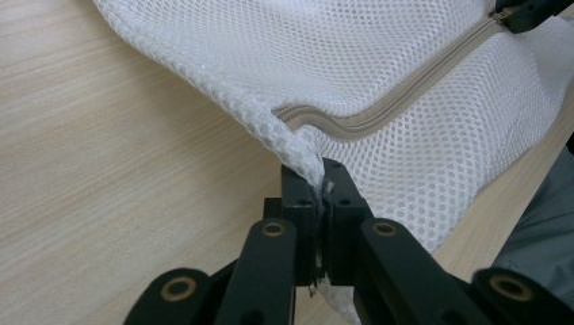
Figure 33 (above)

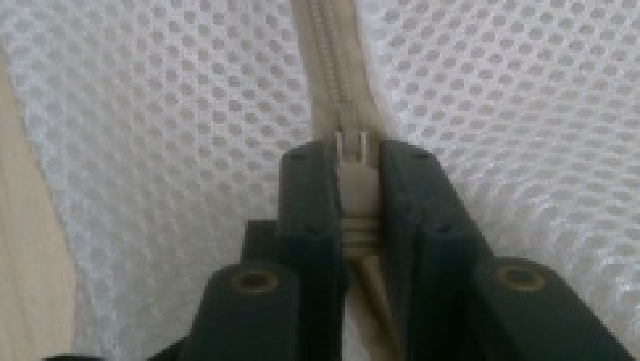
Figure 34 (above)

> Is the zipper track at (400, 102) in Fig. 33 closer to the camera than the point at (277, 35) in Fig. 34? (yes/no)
no
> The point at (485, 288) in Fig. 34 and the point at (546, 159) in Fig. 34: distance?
4.3 centimetres
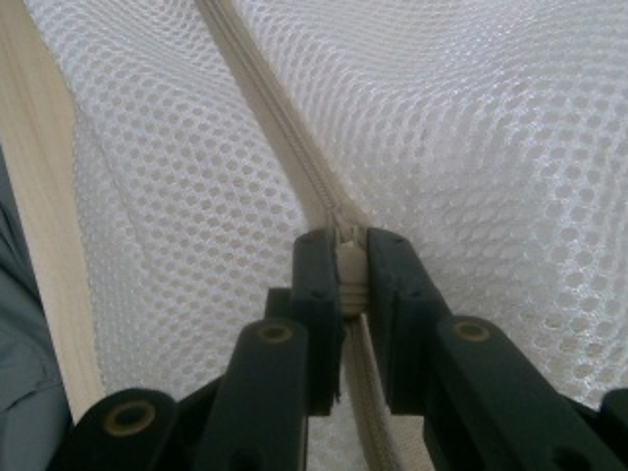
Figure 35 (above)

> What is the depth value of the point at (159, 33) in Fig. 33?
15.3 centimetres
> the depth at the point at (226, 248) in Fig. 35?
10.0 centimetres
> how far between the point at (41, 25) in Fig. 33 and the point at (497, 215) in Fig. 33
28.5 centimetres
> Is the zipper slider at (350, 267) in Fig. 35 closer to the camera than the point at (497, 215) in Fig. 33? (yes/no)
yes
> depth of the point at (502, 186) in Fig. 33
19.6 centimetres
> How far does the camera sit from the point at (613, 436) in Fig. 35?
5.5 centimetres
